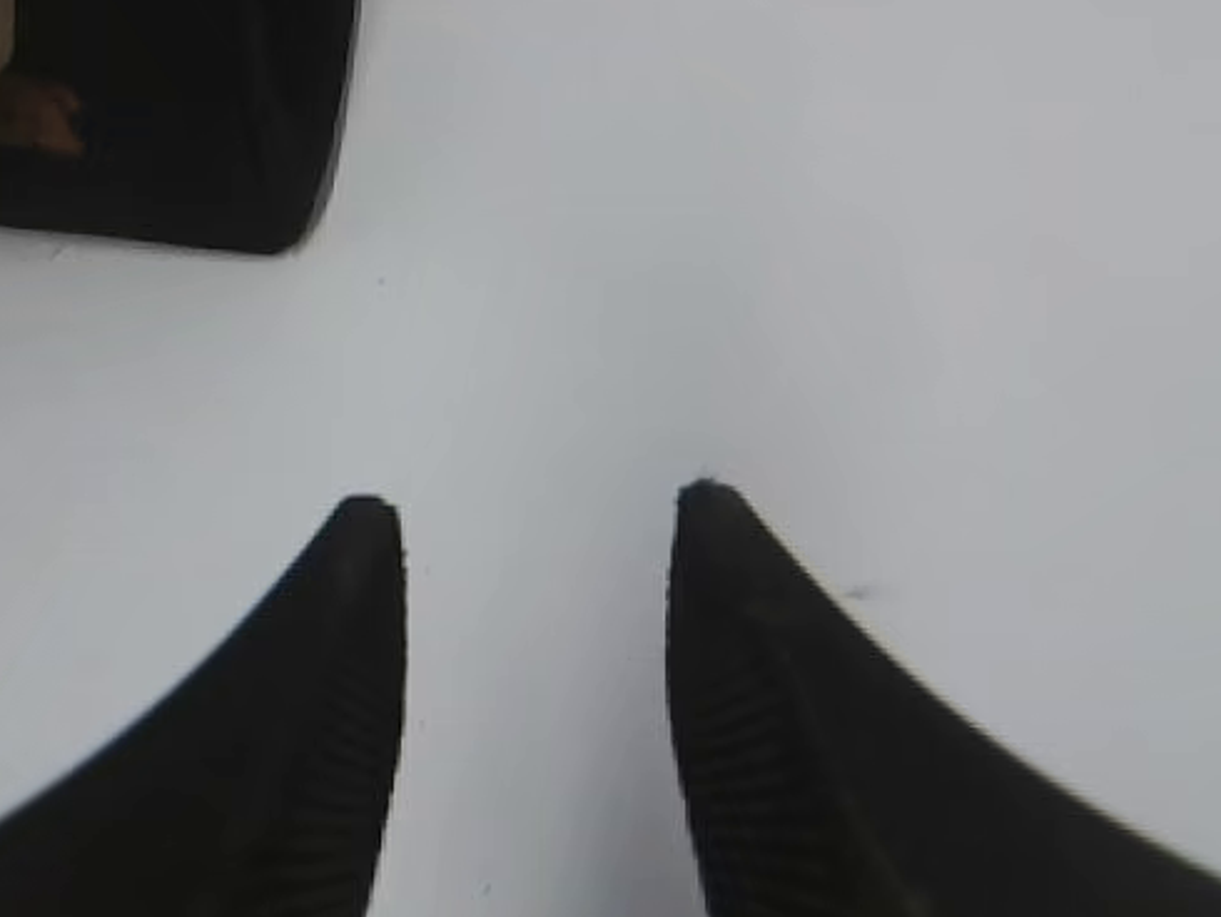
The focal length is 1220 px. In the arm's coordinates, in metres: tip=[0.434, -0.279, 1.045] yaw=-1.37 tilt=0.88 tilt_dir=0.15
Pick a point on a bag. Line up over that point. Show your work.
Bag: at (128, 11)
Going straight down, the gripper lands at: (478, 818)
Offset right in the image ≈ -0.102 m
Offset up in the image ≈ 0.202 m
Image right, in the arm's axes = (cos(yaw), sin(yaw)) = (cos(-1.37), sin(-1.37)) = (0.199, -0.980)
Image up, in the arm's axes = (-sin(yaw), cos(yaw)) = (0.980, 0.199)
Move = offset right × image right + offset up × image up = -0.102 × (0.199, -0.980) + 0.202 × (0.980, 0.199) = (0.178, 0.140) m
Goal = tip + move = (0.434, -0.279) + (0.178, 0.140) = (0.612, -0.139) m
Distance to move = √(0.178² + 0.140²) = 0.226 m
Lined up before the move (within 0.02 m)? 0.226 ≥ 0.02, so no
